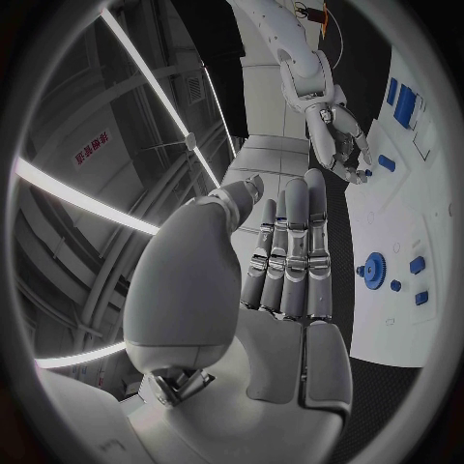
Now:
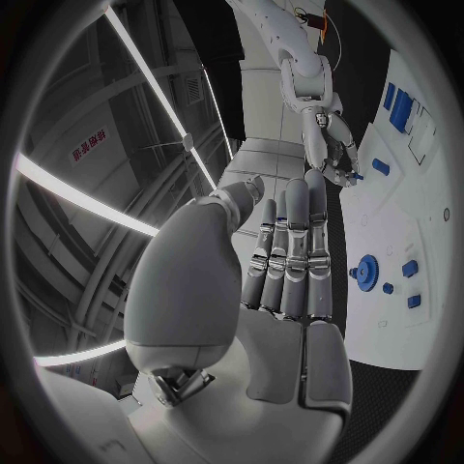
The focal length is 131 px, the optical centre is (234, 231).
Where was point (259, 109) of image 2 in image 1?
[261, 106]
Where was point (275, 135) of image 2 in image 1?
[278, 132]
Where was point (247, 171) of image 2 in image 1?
[251, 169]
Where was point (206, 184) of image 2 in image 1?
[210, 182]
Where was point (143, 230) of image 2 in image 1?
[147, 230]
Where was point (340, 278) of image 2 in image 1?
[348, 276]
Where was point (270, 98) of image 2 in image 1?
[272, 94]
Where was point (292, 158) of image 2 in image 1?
[296, 154]
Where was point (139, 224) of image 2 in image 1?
[144, 225]
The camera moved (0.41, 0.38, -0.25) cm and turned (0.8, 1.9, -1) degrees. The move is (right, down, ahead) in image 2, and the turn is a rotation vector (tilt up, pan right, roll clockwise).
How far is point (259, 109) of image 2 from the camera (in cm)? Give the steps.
Same point in image 1: (261, 106)
Lens distortion: too large to triangulate
Depth ~ 130.7 cm
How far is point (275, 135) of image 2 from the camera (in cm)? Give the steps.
Same point in image 1: (278, 132)
Lens distortion: too large to triangulate
Depth ~ 150.2 cm
